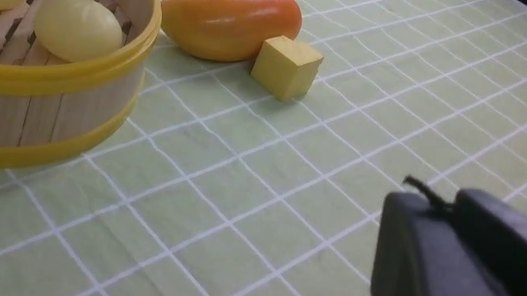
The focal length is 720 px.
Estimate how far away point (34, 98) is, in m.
0.38
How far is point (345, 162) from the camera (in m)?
0.50
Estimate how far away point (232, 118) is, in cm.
50.5
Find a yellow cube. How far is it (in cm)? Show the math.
Pixel: (288, 60)
Opposite edges: (257, 56), (313, 81)
Size in the image = √((313 - 257)² + (81 - 56)²) = 61 px
Physical size ≈ 4.7 cm
Depth = focal length × physical size / size in the image = 720 × 4.7 / 61 = 55.5 cm
